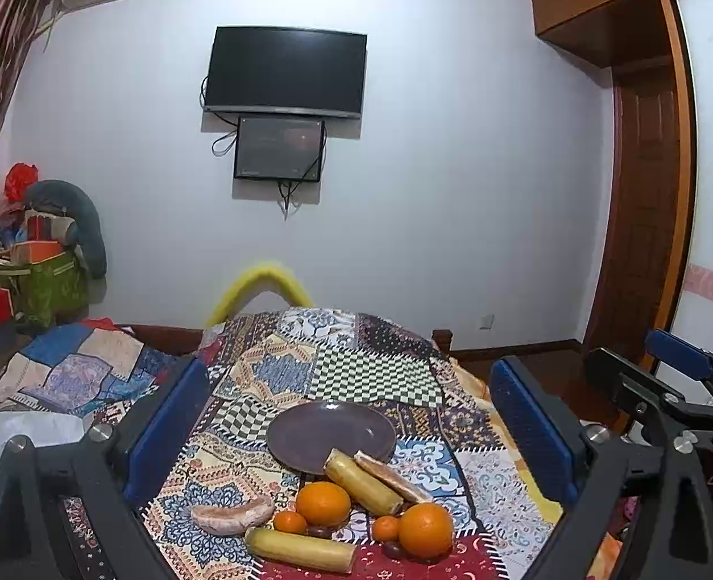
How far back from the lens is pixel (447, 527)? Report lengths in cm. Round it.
29 cm
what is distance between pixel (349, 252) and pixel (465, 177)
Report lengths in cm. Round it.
71 cm
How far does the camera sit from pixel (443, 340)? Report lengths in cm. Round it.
117 cm
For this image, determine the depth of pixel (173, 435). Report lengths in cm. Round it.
8 cm
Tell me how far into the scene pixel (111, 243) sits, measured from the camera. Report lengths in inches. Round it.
57 in
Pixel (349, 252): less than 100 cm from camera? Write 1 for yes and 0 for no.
0
